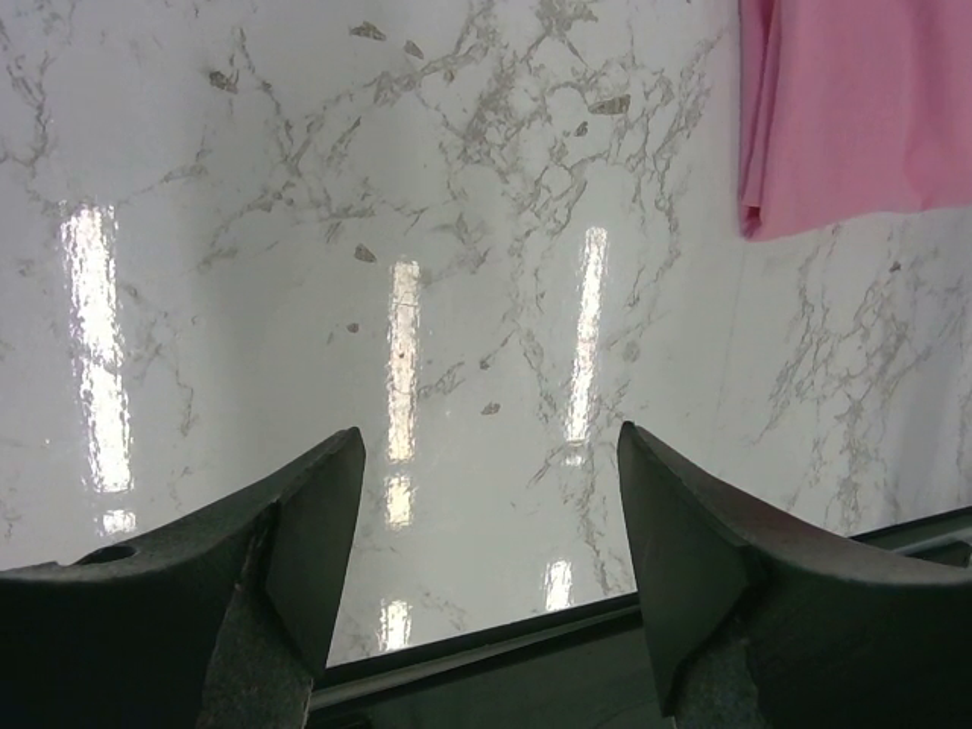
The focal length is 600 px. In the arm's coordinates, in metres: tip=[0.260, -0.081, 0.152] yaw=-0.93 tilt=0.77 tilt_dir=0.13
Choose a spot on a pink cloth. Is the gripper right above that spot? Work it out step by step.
Pink cloth: at (855, 84)
Going straight down, the gripper lands at: (358, 345)
Gap right in the image ≈ 0.299 m
Gap up in the image ≈ 0.135 m
Image right, in the arm's axes = (cos(yaw), sin(yaw)) = (cos(-0.93), sin(-0.93)) = (0.598, -0.802)
Image up, in the arm's axes = (-sin(yaw), cos(yaw)) = (0.802, 0.598)
Move = gap right * image right + gap up * image up = 0.299 * (0.598, -0.802) + 0.135 * (0.802, 0.598) = (0.287, -0.159) m
Target = tip + move = (0.260, -0.081) + (0.287, -0.159) = (0.547, -0.240) m
Length of the move = sqrt(0.287^2 + (-0.159)^2) = 0.328 m
Lined up (within 0.02 m)? 0.328 >= 0.02, so no
